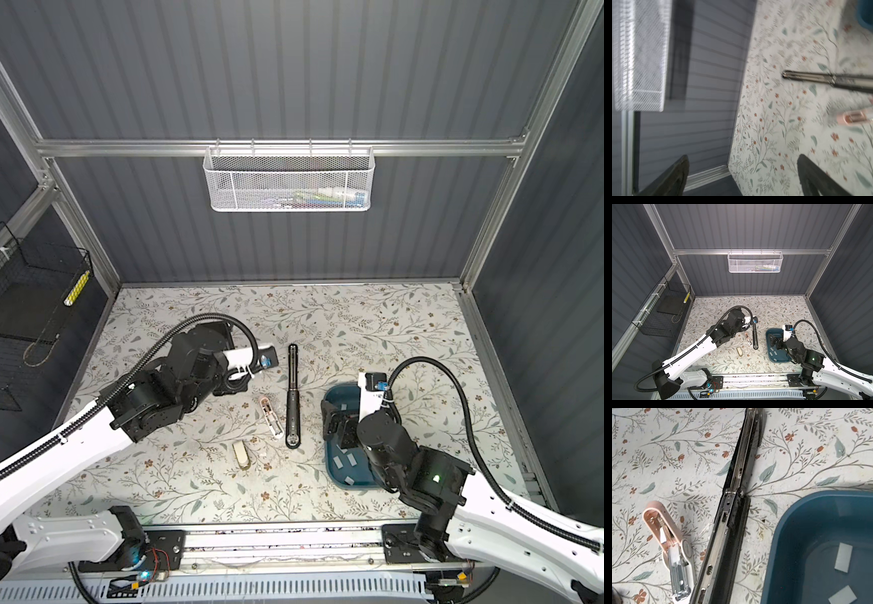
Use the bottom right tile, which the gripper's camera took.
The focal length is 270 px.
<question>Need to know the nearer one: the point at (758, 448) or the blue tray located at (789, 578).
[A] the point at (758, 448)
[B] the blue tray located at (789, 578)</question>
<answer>B</answer>
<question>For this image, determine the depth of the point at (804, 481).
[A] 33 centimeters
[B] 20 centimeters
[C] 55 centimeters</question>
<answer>A</answer>
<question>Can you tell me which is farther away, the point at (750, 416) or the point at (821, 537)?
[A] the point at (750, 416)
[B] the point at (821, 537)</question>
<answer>A</answer>
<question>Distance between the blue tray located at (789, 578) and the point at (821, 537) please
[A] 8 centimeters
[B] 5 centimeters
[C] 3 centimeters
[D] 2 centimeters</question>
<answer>B</answer>
